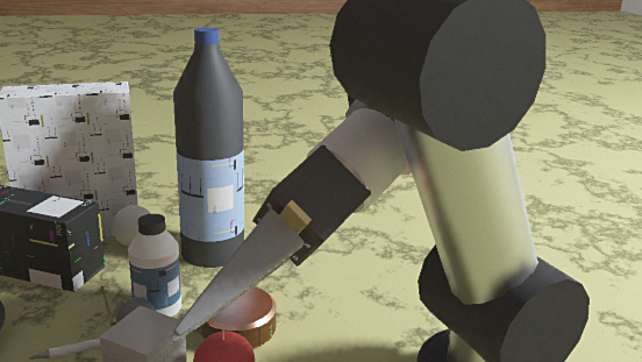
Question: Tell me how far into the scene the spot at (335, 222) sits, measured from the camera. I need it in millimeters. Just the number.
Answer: 447

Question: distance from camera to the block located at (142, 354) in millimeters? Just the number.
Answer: 568

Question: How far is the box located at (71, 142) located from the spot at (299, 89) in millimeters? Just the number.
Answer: 953

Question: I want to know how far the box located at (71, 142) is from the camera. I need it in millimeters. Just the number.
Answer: 810

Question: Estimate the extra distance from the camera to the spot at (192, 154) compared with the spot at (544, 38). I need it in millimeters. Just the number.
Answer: 357

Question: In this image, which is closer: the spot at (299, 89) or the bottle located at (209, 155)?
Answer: bottle located at (209, 155)

